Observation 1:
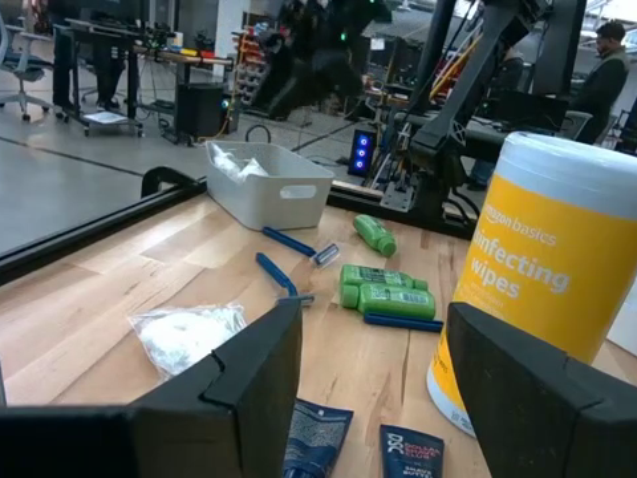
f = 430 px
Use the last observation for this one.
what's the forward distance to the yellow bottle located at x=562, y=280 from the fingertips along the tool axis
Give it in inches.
4.4 inches
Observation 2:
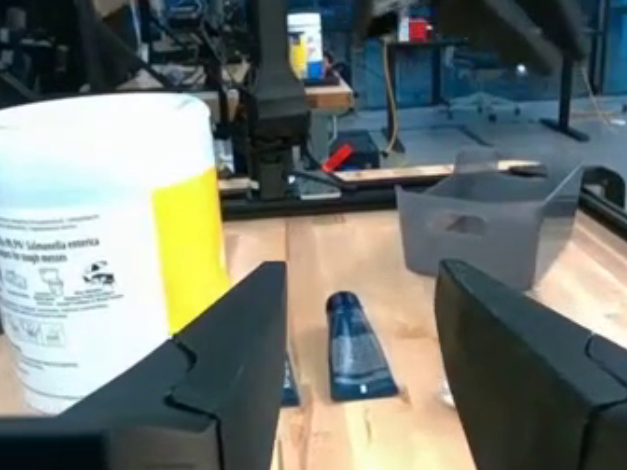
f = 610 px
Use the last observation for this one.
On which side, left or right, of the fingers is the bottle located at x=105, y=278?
left
